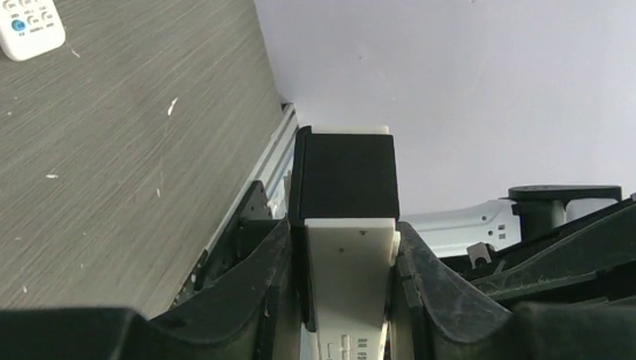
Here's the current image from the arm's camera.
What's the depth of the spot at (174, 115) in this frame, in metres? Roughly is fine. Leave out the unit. 0.51
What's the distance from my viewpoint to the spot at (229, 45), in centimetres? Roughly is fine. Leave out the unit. 64
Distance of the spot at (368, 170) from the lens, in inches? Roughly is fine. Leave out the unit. 4
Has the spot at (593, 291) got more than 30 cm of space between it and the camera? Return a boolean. false
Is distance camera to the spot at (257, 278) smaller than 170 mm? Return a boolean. true
